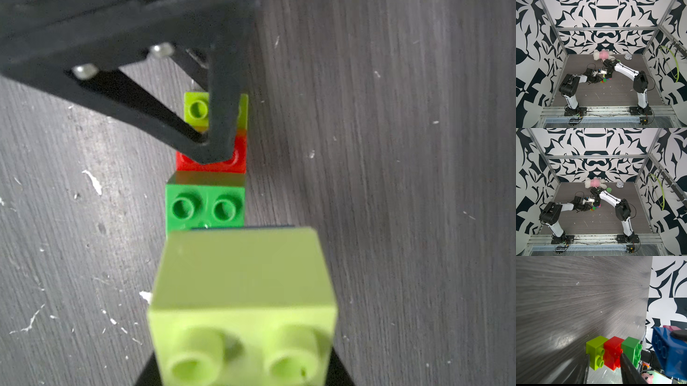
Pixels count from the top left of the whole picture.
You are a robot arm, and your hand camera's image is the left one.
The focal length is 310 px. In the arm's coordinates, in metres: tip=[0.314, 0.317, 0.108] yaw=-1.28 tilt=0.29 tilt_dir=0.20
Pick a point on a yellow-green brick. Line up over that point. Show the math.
Yellow-green brick: at (243, 294)
Where the gripper would land: (254, 329)
Offset right in the picture ≈ -0.003 m
Offset up in the picture ≈ 0.030 m
Picture right, in the arm's axes = (cos(yaw), sin(yaw)) = (cos(-1.28), sin(-1.28)) = (0.287, -0.958)
Picture up, in the arm's axes = (-sin(yaw), cos(yaw)) = (0.958, 0.287)
Move = offset right × picture right + offset up × picture up = -0.003 × (0.287, -0.958) + 0.030 × (0.958, 0.287) = (0.028, 0.011) m
Goal = tip + move = (0.314, 0.317) + (0.028, 0.011) = (0.342, 0.328) m
Length of the move = √(0.028² + 0.011²) = 0.030 m
Lined up before the move (within 0.02 m)? 0.030 ≥ 0.02, so no
